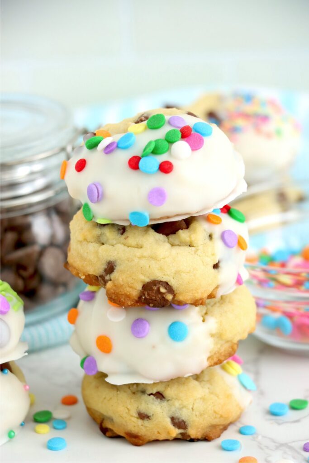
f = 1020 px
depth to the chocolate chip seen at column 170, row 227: 34.6 cm.
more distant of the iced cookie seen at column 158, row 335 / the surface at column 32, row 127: The surface at column 32, row 127.
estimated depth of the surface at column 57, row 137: 44.2 cm.
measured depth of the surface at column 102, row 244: 34.5 cm.
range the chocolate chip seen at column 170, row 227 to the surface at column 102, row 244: 2.4 cm.
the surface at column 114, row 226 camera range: 34.8 cm.
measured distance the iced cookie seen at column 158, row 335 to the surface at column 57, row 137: 12.7 cm.
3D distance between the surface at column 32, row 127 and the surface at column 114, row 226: 11.7 cm.
